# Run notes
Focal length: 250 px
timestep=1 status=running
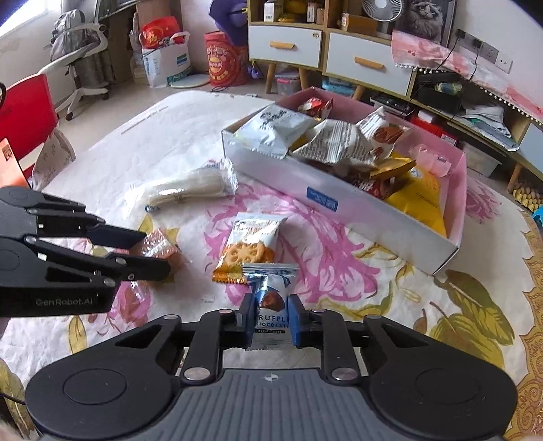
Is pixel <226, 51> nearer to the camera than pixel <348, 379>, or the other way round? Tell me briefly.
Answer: Pretty sure it's pixel <348, 379>.
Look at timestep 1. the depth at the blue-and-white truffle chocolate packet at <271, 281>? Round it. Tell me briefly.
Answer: The blue-and-white truffle chocolate packet at <271, 281> sits about 14 centimeters away.
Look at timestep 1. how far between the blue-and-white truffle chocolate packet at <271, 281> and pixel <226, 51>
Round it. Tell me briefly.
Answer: I get 144 centimeters.
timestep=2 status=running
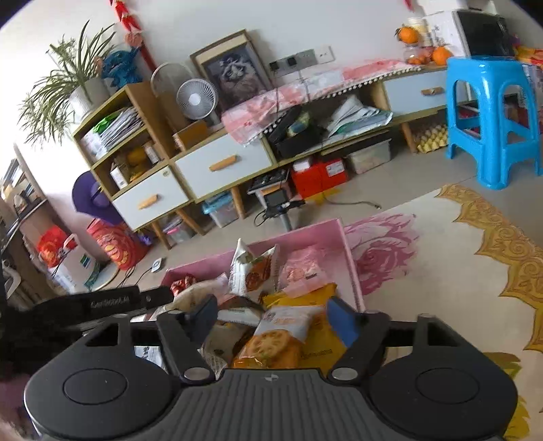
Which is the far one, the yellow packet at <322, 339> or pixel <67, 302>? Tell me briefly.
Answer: The yellow packet at <322, 339>, I'd say.
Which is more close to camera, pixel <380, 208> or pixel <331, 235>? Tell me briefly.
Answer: Pixel <331, 235>, I think.
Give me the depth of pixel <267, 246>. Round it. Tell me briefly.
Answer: The camera is 31 centimeters from pixel <267, 246>.
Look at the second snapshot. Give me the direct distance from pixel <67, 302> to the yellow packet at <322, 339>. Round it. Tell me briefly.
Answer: Approximately 17 centimeters.
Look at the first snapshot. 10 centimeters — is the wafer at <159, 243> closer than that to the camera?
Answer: No.
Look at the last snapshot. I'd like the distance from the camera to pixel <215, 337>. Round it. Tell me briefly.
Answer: 19 centimeters or so.
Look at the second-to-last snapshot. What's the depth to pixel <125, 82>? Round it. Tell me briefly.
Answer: 160 centimeters, roughly.
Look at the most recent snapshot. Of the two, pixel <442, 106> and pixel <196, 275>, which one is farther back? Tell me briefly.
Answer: That's pixel <442, 106>.
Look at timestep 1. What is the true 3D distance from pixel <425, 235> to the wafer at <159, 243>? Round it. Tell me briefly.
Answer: My estimate is 21 centimeters.
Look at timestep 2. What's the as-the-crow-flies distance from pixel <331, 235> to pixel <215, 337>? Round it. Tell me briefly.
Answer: About 17 centimeters.
